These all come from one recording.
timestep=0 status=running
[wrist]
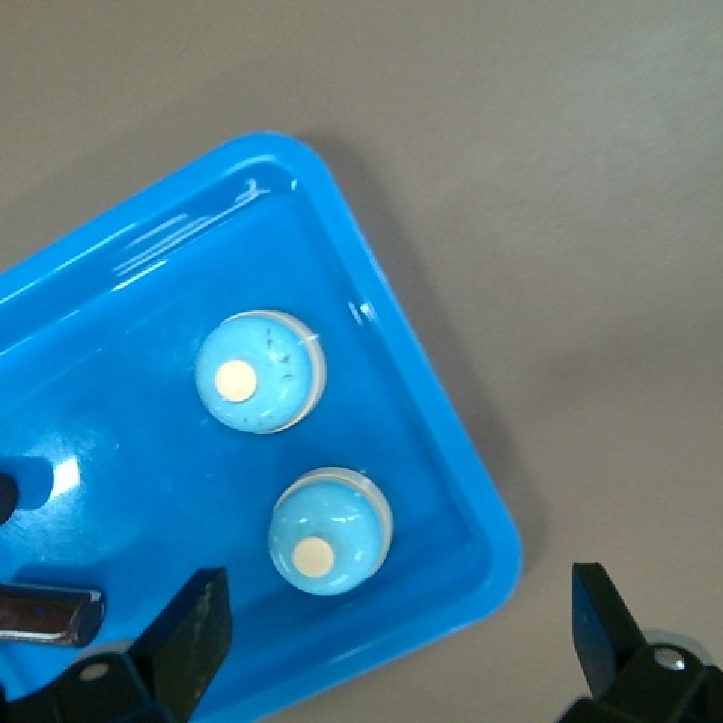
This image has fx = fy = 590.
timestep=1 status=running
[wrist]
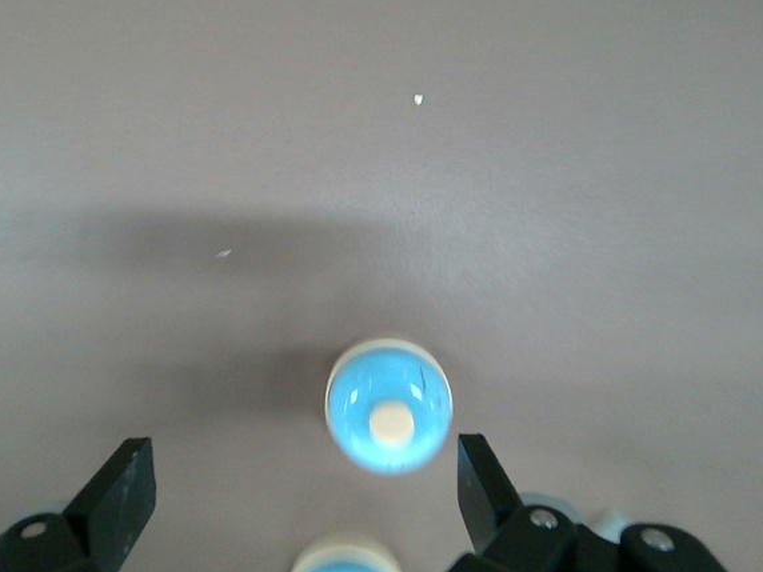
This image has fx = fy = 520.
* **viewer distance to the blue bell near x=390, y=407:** 230 mm.
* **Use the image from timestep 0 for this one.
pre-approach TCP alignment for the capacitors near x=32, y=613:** 202 mm left and 88 mm down.
